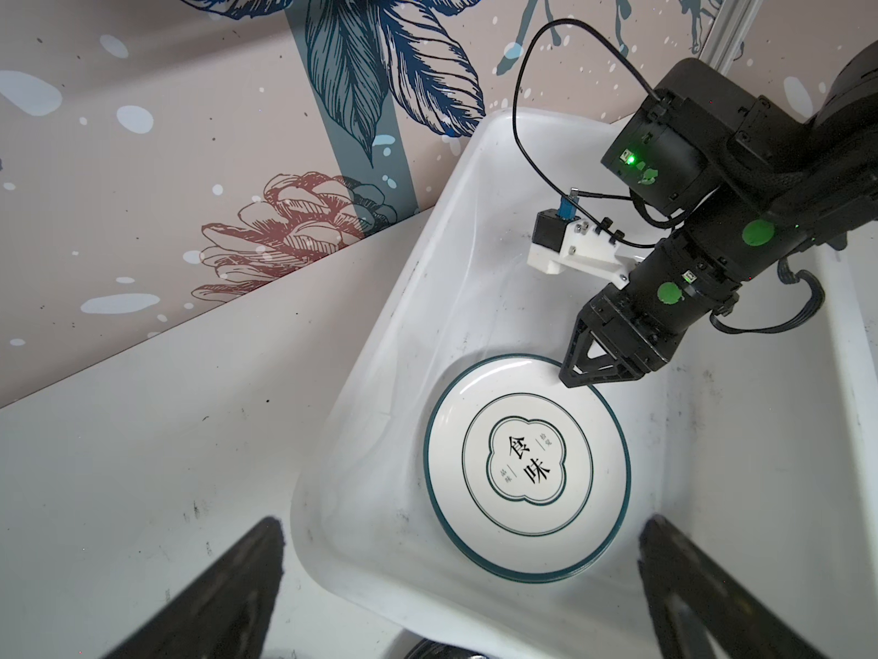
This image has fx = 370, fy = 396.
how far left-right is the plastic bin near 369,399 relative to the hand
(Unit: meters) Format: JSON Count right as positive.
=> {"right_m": -0.057}
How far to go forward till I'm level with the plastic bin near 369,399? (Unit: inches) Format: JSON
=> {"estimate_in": 5.4}
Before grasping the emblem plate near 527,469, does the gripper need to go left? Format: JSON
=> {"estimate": false}
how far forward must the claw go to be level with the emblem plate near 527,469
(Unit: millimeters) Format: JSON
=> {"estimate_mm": 183}
